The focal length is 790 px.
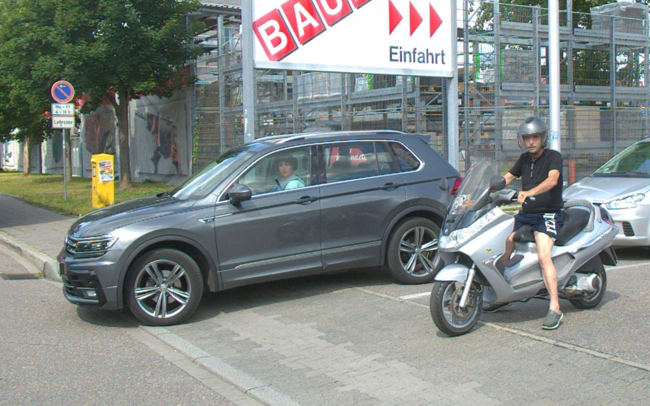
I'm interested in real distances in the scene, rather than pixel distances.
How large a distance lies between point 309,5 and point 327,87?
7.25 meters

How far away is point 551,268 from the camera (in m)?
6.45

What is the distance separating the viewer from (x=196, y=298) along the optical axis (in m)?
7.53

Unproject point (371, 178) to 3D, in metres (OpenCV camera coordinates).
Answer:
(0.48, -0.24, 8.28)

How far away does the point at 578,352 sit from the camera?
5670 millimetres

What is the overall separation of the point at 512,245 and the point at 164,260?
3.22 m

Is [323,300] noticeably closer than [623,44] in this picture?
Yes

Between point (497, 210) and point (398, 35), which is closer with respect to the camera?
point (497, 210)

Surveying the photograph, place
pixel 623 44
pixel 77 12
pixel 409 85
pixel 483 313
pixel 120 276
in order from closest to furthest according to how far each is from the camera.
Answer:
1. pixel 483 313
2. pixel 120 276
3. pixel 409 85
4. pixel 623 44
5. pixel 77 12

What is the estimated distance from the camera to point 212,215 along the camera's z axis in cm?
768

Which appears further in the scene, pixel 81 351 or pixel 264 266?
pixel 264 266

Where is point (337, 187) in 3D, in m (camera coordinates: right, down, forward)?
(0.14, -0.15, 8.14)

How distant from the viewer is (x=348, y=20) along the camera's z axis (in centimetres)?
1319

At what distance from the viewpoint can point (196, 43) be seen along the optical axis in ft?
96.8

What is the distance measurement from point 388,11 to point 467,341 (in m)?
8.59

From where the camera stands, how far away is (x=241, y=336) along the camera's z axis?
6.92 metres

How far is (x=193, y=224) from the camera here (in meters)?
7.54

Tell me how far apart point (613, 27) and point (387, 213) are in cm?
1286

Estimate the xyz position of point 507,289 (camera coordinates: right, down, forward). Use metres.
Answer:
(1.48, 0.67, 6.33)

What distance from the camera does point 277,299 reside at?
818 cm

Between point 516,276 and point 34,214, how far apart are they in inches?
635

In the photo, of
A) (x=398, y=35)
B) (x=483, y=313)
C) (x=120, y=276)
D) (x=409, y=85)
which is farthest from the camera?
(x=409, y=85)

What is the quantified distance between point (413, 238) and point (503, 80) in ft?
30.1
